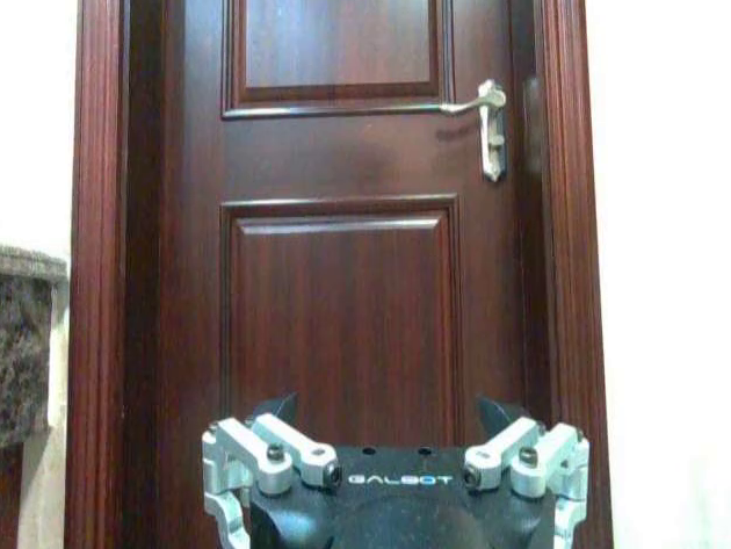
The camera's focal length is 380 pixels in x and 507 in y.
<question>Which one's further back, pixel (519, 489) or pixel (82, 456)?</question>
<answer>Pixel (82, 456).</answer>
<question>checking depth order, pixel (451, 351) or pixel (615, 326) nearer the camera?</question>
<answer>Pixel (615, 326).</answer>
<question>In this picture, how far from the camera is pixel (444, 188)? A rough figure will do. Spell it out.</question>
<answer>Seventy centimetres.</answer>
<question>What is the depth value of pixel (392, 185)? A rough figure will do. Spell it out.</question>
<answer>Seventy centimetres.</answer>
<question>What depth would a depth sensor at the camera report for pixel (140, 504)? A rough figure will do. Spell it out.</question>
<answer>Sixty-two centimetres.</answer>
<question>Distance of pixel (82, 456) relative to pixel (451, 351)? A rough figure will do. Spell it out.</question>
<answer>Sixty-one centimetres.</answer>
